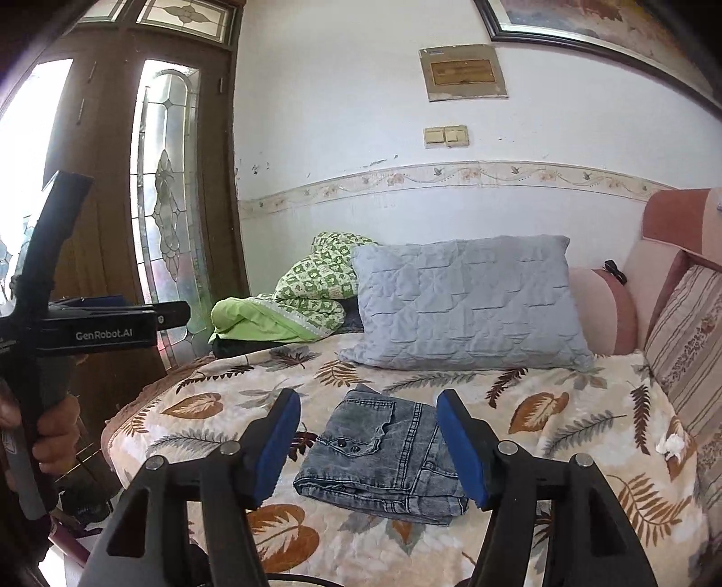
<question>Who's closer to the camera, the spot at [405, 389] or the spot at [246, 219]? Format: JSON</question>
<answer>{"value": "spot at [405, 389]"}</answer>
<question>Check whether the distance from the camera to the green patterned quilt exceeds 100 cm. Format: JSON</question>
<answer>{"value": false}</answer>
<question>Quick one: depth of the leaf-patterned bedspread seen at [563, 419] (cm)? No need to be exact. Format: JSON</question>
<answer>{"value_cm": 41}</answer>
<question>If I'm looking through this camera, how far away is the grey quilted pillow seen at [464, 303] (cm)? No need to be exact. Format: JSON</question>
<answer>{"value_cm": 66}</answer>
